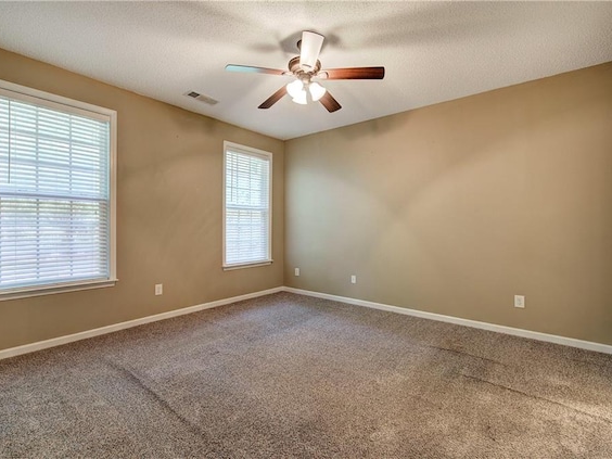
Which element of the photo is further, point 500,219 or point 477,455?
point 500,219

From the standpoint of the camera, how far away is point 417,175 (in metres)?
3.91

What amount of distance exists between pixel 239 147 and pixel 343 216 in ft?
6.19

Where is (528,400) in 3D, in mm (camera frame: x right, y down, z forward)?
(1478, 1137, 2058)

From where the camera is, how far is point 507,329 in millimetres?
3301

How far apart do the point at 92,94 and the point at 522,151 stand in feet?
14.6

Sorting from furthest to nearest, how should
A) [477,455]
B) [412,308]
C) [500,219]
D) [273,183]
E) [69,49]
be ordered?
1. [273,183]
2. [412,308]
3. [500,219]
4. [69,49]
5. [477,455]

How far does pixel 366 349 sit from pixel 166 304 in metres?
2.47

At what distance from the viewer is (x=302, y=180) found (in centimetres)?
510

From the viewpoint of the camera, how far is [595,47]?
102 inches

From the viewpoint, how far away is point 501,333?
3302 mm

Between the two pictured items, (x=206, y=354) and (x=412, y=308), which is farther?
(x=412, y=308)

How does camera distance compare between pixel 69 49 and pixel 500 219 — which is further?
pixel 500 219

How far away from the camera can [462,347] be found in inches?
115

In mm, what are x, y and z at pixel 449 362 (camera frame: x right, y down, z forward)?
(1212, 1126, 2606)

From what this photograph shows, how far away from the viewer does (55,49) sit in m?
2.59

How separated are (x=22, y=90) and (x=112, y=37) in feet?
3.37

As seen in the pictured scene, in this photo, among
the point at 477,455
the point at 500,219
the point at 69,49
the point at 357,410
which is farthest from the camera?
the point at 500,219

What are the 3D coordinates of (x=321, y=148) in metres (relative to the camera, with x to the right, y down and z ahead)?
(0.25, -1.28, 4.84)

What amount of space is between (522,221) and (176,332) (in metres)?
3.83

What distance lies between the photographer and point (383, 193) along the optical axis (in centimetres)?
420

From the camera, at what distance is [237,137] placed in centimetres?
459

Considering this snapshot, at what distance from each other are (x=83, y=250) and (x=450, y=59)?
3968 millimetres
